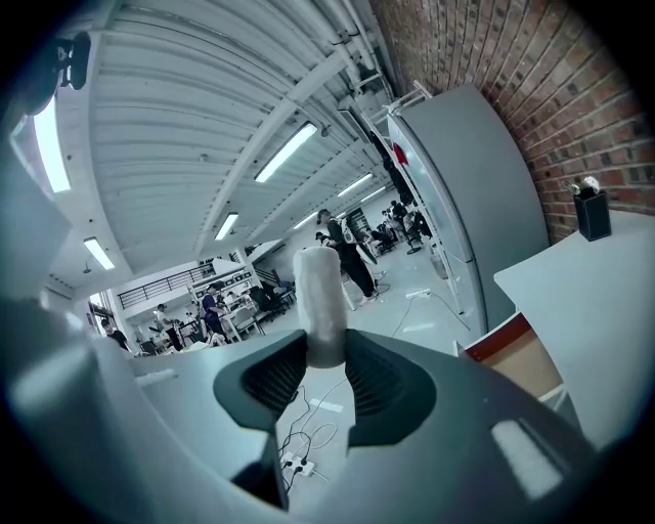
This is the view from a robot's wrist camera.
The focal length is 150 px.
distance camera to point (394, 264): 3.82 m
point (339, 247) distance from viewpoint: 2.38 m
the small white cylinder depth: 0.10 m
